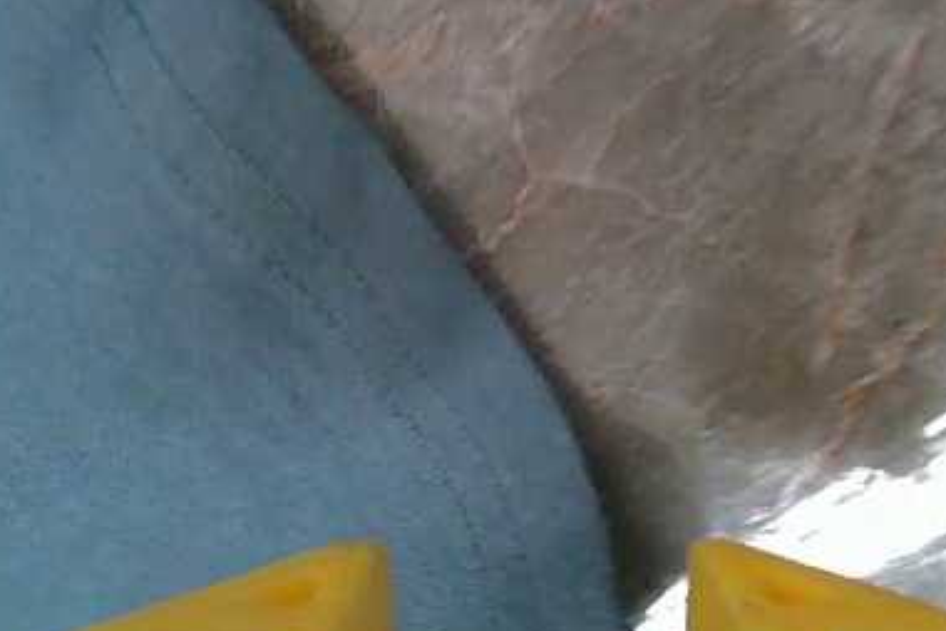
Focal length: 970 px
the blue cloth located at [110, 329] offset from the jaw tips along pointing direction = 3.3 cm
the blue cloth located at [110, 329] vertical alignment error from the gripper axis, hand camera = Up by 0.8 cm
